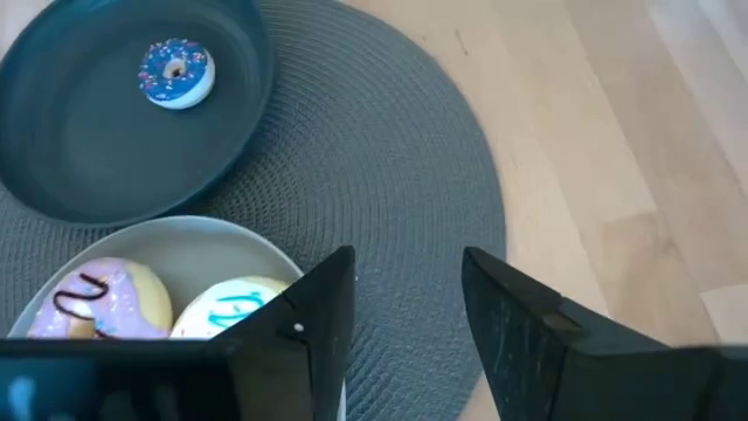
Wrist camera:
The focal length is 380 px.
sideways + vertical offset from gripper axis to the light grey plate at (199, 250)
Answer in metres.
0.118m to the left / 0.049m down

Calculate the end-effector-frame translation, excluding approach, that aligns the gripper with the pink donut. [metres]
0.155m to the left / 0.055m down

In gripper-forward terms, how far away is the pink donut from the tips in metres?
~0.074m

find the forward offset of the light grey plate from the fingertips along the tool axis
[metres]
~0.113m

